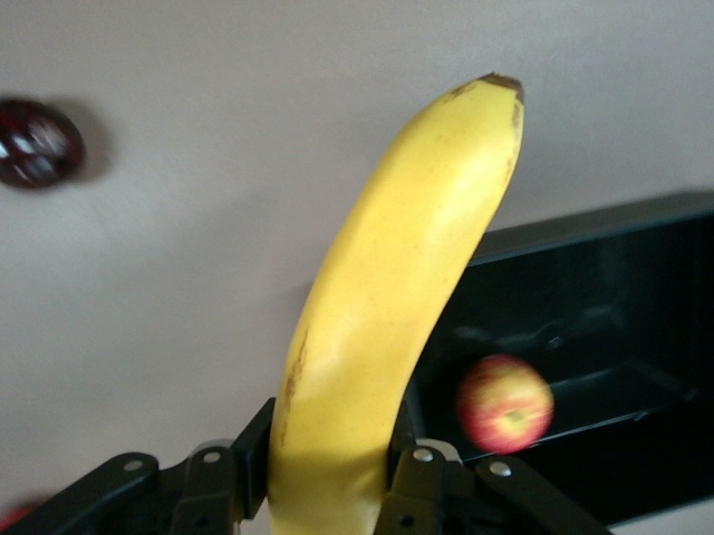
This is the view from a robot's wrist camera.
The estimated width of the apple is 77 mm.
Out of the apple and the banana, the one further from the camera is the apple.
